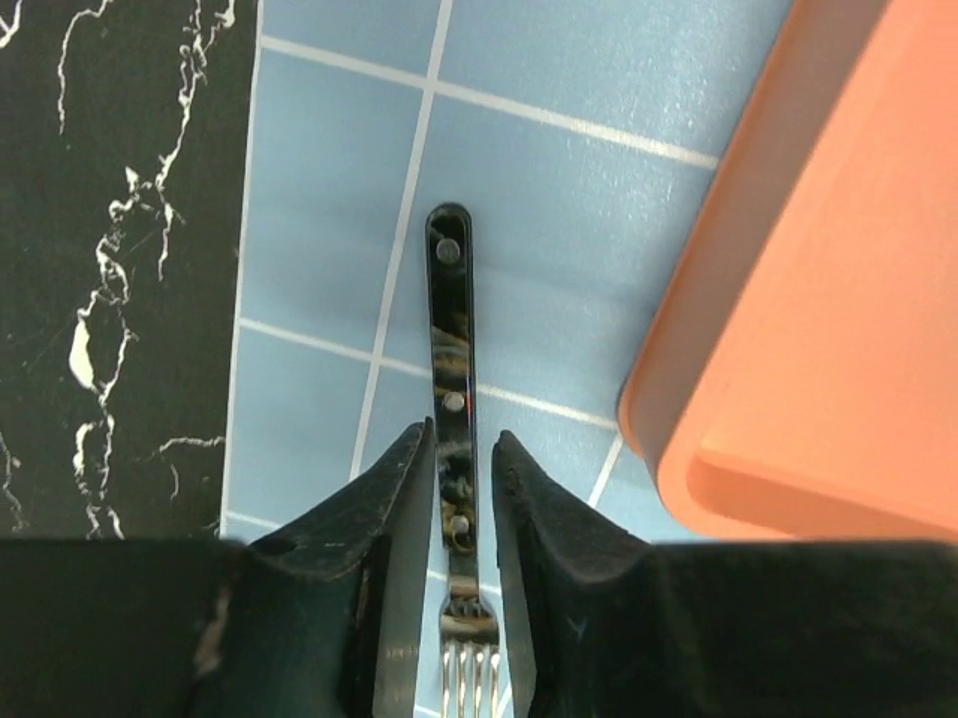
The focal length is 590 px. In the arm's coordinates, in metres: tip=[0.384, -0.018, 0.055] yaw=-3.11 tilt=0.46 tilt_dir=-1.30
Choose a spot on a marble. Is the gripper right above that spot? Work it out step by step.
Marble: pixel (124, 96)
Where the gripper would land: (475, 384)
Offset right in the picture ≈ -0.101 m
Offset up in the picture ≈ 0.080 m
Picture right, in the arm's axes = (cos(yaw), sin(yaw)) = (cos(-3.11), sin(-3.11)) = (-1.000, -0.032)
Picture up, in the arm's axes = (-sin(yaw), cos(yaw)) = (0.032, -1.000)
Move = offset right * picture right + offset up * picture up = -0.101 * (-1.000, -0.032) + 0.080 * (0.032, -1.000) = (0.104, -0.077) m
Goal = tip + move = (0.384, -0.018) + (0.104, -0.077) = (0.488, -0.095) m
Distance to move = sqrt(0.104^2 + (-0.077)^2) = 0.129 m
Lined up (within 0.02 m)? 0.129 >= 0.02, so no
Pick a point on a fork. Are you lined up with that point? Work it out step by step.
Fork: pixel (467, 621)
Where the gripper would land: (475, 384)
Offset right in the picture ≈ -0.003 m
Offset up in the picture ≈ -0.106 m
Picture right, in the arm's axes = (cos(yaw), sin(yaw)) = (cos(-3.11), sin(-3.11)) = (-1.000, -0.032)
Picture up, in the arm's axes = (-sin(yaw), cos(yaw)) = (0.032, -1.000)
Move = offset right * picture right + offset up * picture up = -0.003 * (-1.000, -0.032) + (-0.106) * (0.032, -1.000) = (0.000, 0.106) m
Goal = tip + move = (0.384, -0.018) + (0.000, 0.106) = (0.384, 0.088) m
Distance to move = sqrt(0.000^2 + 0.106^2) = 0.106 m
Lined up (within 0.02 m)? 0.106 >= 0.02, so no
